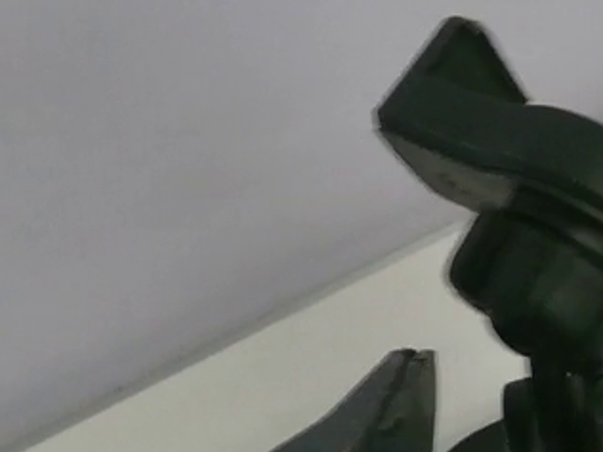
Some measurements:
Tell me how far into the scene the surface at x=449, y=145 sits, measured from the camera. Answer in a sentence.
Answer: The surface at x=449, y=145 lies at roughly 12 cm from the camera.
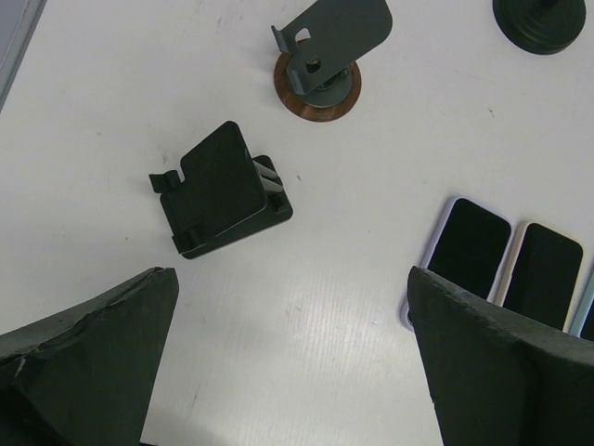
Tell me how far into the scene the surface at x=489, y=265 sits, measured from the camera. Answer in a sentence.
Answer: The surface at x=489, y=265 lies at roughly 41 cm from the camera.
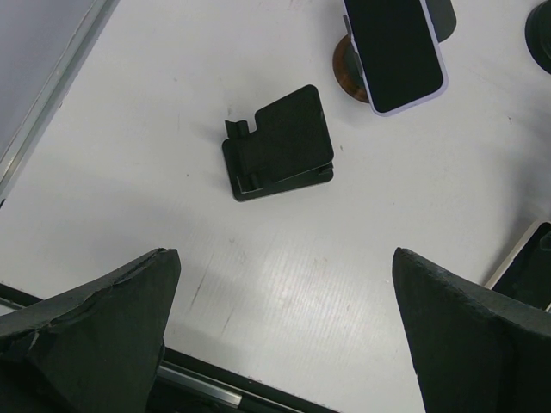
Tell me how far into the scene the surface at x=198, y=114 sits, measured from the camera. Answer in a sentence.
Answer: The surface at x=198, y=114 lies at roughly 41 cm from the camera.
